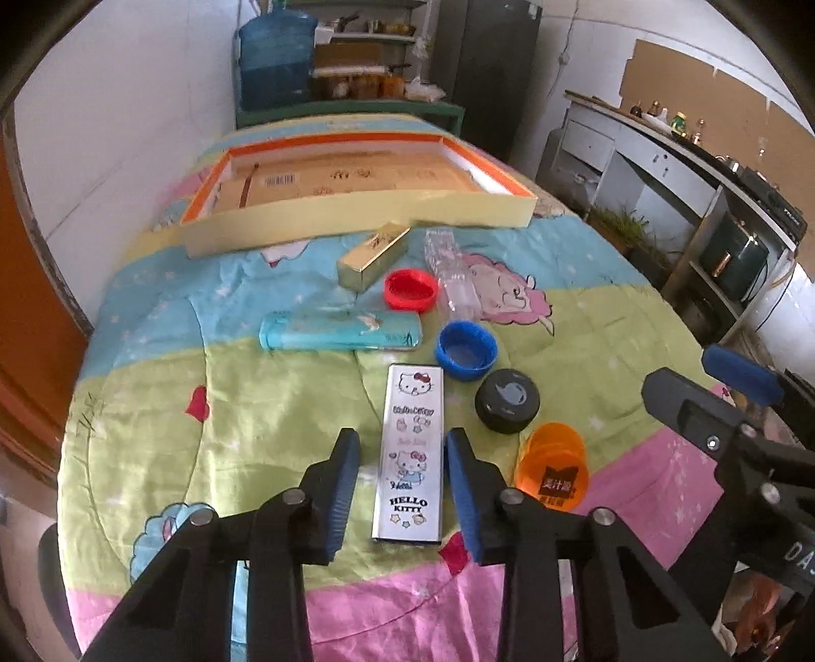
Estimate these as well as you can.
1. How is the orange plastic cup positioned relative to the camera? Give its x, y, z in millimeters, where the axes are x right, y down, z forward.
(57, 42, 105)
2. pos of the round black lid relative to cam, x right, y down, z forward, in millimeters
(46, 20, 133)
